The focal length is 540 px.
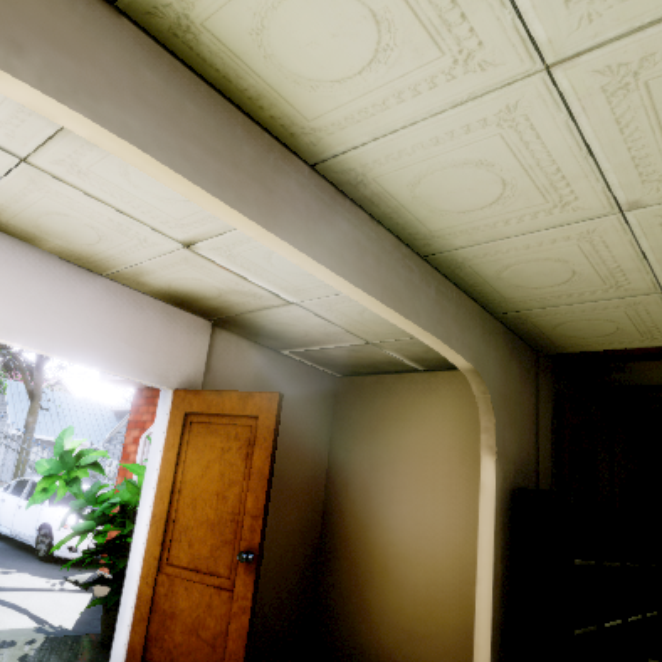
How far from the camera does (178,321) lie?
423 cm

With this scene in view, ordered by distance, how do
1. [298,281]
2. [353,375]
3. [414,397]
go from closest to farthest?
[298,281]
[414,397]
[353,375]

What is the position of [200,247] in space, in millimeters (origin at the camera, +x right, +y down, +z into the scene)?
(-792, -491, 3166)

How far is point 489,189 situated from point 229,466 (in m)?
2.44

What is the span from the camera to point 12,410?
98.4 ft

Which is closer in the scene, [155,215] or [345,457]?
[155,215]

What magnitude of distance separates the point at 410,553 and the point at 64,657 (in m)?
2.95

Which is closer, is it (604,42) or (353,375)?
(604,42)

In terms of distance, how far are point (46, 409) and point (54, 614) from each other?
3011cm

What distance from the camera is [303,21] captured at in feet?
5.59

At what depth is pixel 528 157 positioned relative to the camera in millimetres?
2267

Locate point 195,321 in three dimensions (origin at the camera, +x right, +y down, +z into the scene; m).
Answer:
(-1.14, -0.07, 4.36)

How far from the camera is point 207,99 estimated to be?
6.35 feet

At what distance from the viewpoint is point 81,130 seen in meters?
1.59

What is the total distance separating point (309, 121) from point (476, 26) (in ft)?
2.19

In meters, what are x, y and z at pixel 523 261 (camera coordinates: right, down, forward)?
(1.01, -0.36, 3.10)

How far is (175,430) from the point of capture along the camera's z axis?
3.94 m

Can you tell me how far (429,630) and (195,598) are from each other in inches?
83.4

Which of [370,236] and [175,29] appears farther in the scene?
[370,236]

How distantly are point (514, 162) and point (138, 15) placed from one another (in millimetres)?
1499

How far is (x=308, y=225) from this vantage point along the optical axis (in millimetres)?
2333

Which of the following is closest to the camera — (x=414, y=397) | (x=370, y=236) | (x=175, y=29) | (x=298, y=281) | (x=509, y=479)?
(x=175, y=29)

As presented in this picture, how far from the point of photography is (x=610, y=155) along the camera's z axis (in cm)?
223
